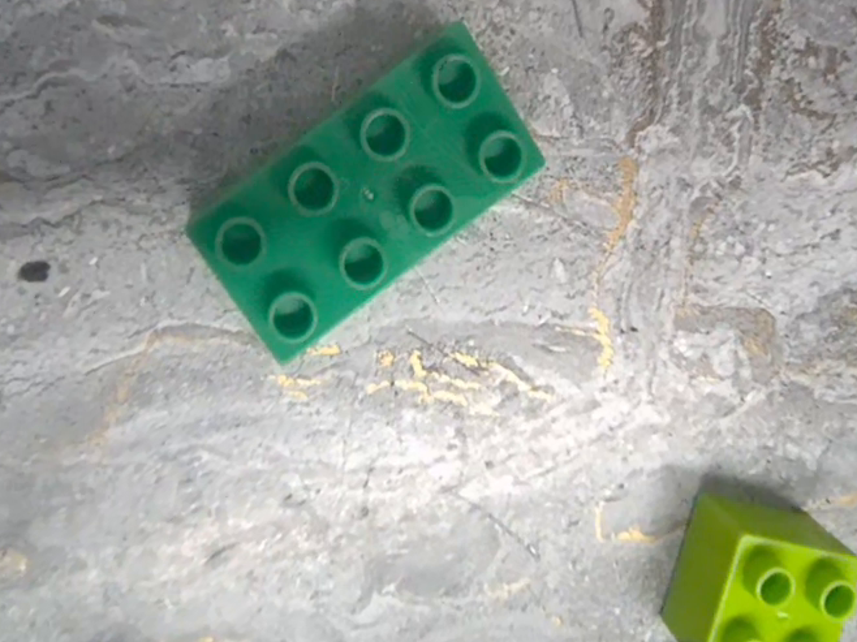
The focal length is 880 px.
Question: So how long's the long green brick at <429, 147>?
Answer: 6.2 centimetres

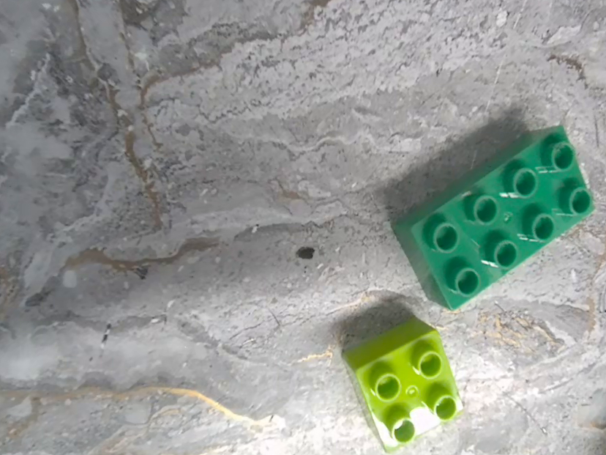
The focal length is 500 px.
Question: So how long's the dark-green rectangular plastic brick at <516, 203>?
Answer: 6.1 centimetres

